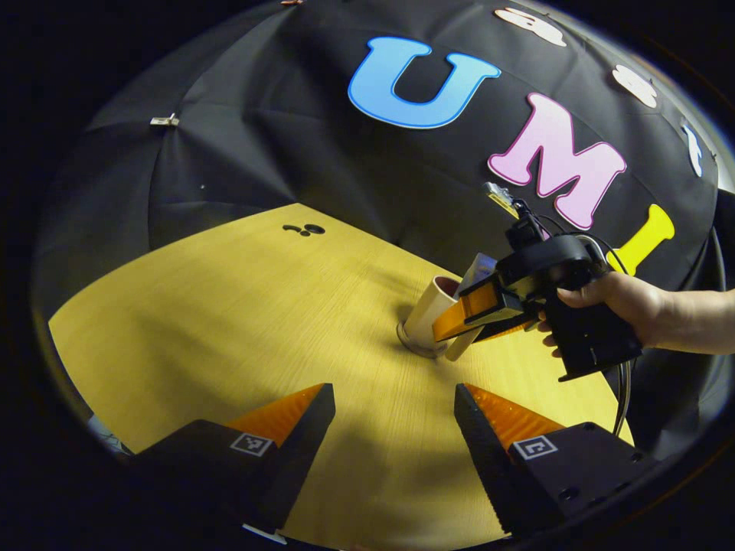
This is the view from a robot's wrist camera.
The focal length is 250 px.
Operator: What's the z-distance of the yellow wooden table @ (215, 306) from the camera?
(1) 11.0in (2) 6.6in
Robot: 1
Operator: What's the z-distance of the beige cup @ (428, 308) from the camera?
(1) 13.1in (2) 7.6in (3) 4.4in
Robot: 1
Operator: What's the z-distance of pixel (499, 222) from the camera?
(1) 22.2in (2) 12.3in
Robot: 1
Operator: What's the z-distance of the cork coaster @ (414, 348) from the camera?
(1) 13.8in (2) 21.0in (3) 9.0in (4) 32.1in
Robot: 1
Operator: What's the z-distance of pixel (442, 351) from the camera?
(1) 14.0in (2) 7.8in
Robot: 1
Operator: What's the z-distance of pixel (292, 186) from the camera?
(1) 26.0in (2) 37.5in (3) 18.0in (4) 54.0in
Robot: 1
